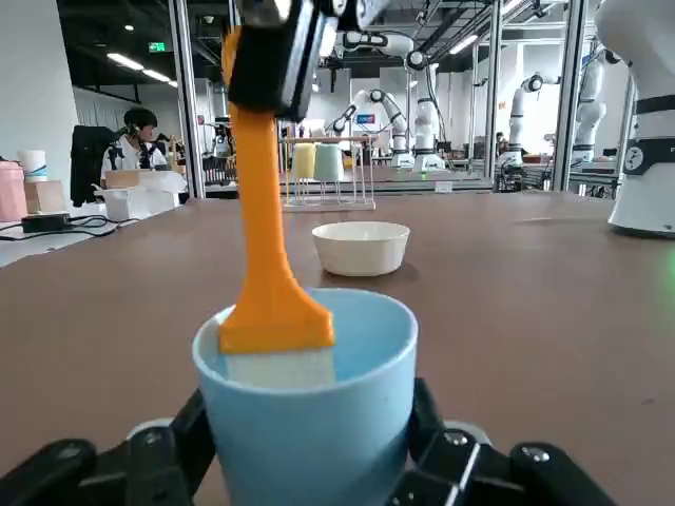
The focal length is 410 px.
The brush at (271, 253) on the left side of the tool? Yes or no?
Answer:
Yes
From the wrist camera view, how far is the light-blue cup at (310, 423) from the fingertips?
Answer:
5.5 cm
